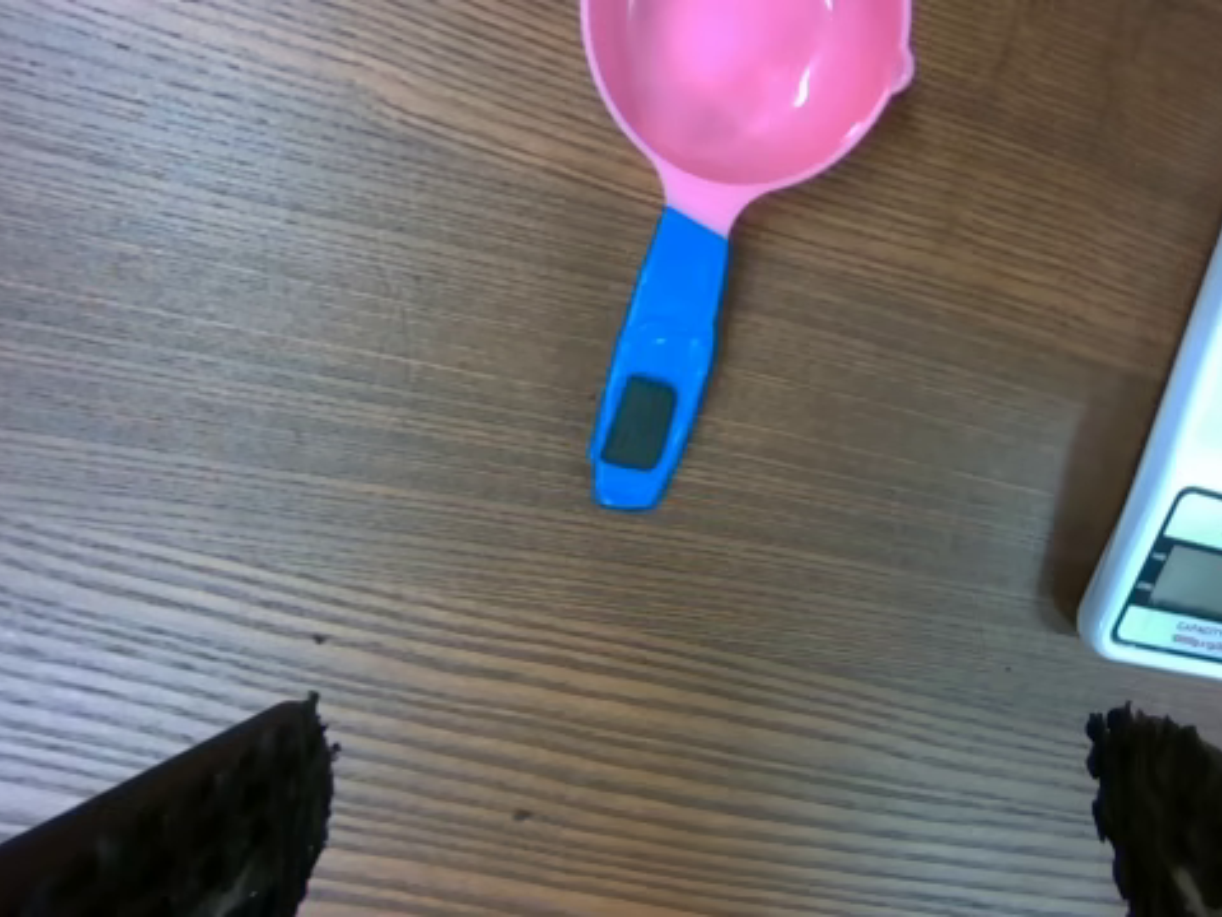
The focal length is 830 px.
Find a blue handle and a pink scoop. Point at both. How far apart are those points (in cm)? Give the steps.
Blue handle: pixel (668, 334), depth ≈ 20.9 cm
Pink scoop: pixel (747, 85), depth ≈ 21.5 cm
Gap across the image ≈ 6.9 cm
Depth gap = 21.5 − 20.9 = 0.6 cm
Straight-line distance = √(gap across the image² + depth gap²) = √(6.9² + 0.6²) = 6.9 cm
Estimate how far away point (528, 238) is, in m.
0.217
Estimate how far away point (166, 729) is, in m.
0.226
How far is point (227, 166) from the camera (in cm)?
20.0
